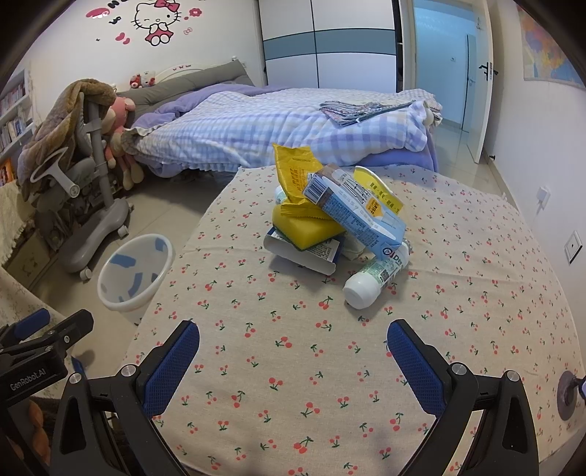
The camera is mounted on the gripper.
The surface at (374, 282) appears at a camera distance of 22.6cm.
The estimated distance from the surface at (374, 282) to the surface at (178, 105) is 162.0cm.
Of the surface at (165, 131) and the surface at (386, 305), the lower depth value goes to the surface at (386, 305).
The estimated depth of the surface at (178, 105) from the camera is 110.7cm.
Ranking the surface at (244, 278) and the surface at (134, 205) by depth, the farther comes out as the surface at (134, 205).
